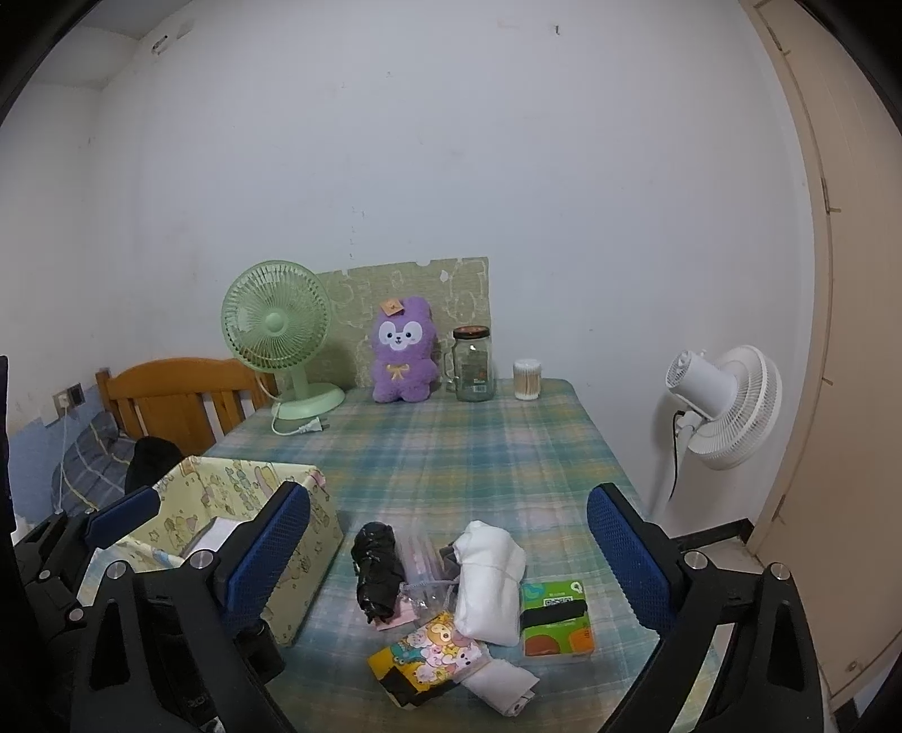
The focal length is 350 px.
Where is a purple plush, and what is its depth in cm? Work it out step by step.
Pixel: (405, 370)
Endpoints: (400, 312), (407, 400)
Size in pixels = sqrt((407 - 400)**2 + (400 - 312)**2) = 88 px
Real size ~ 18.8 cm
Distance = focal length * real size / size in pixels = 350 * 18.8 / 88 = 74.8 cm
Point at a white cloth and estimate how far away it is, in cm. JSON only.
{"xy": [493, 561], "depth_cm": 22.5}
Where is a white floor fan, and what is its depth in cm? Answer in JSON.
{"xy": [731, 395], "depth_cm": 55.3}
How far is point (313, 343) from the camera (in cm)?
63.4
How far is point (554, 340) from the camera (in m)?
0.76
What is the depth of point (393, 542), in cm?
29.2
